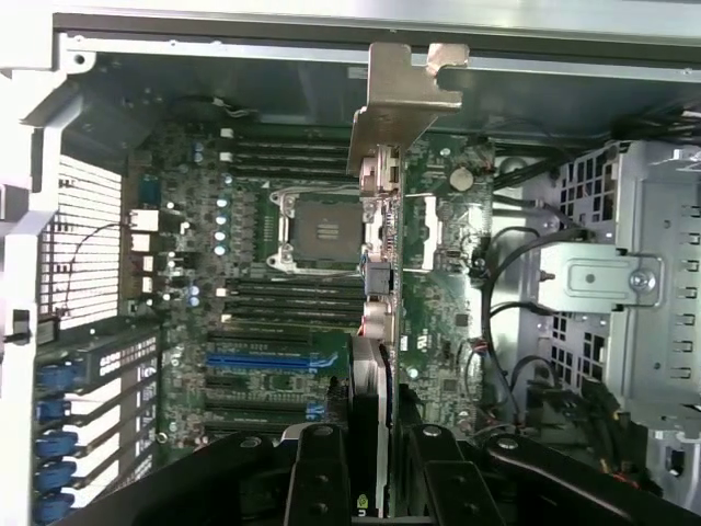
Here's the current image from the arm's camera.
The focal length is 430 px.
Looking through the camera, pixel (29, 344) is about 22.9cm away.
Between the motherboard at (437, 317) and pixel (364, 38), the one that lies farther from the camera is the motherboard at (437, 317).
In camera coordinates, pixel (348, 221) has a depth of 37.4cm.
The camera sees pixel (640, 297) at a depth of 29.9cm.
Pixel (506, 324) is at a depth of 39.3cm.
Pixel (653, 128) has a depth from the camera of 29.8cm.
